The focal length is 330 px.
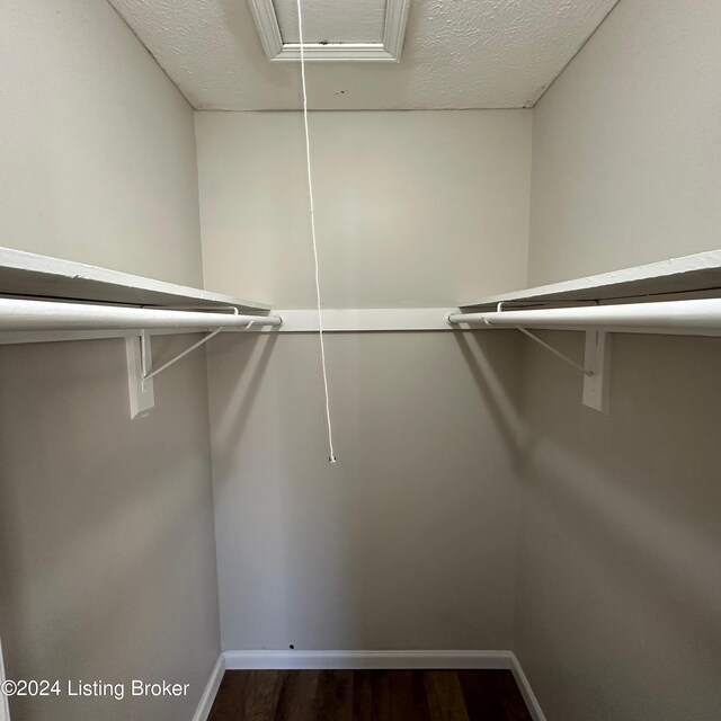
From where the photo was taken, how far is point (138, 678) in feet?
2.80

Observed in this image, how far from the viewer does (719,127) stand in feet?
1.89

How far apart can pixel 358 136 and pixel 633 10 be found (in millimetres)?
790

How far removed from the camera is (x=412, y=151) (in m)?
1.23

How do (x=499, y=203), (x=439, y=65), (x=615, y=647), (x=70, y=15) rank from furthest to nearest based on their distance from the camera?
(x=499, y=203), (x=439, y=65), (x=615, y=647), (x=70, y=15)

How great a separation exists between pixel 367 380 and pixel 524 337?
63 centimetres

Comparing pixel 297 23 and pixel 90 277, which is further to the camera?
pixel 297 23

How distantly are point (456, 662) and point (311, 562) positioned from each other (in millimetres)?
734

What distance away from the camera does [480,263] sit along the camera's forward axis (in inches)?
50.1

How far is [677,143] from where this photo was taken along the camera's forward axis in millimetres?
649

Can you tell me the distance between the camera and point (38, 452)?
24.1 inches

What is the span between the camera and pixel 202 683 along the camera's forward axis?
1197 mm

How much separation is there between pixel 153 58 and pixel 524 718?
249cm

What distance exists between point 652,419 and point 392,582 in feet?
3.74

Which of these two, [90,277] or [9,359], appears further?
[9,359]

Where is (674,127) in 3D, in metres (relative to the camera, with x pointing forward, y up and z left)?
(0.65, 0.47, -0.63)

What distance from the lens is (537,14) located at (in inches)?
32.5

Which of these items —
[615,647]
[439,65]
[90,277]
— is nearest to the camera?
[90,277]

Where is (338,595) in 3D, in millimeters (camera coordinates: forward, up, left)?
(1358, -976, 91)

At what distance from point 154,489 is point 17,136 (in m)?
0.85

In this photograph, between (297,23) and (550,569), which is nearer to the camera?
(297,23)

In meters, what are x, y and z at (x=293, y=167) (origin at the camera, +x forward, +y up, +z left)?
(1.24, 0.73, 0.25)

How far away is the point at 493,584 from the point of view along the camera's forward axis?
4.44 feet
